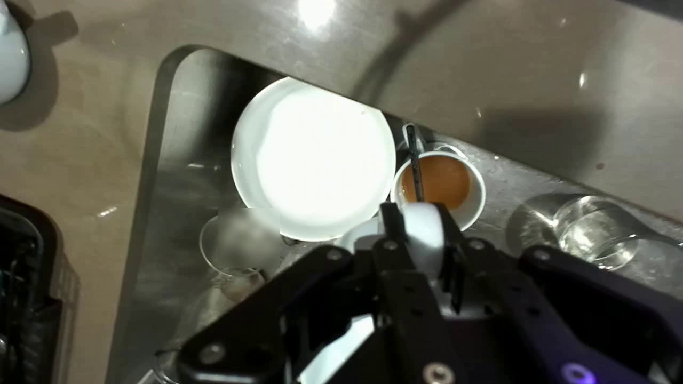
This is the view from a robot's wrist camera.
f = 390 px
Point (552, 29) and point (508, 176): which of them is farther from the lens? point (508, 176)
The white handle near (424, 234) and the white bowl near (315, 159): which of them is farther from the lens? the white bowl
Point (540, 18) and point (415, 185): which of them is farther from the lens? point (415, 185)
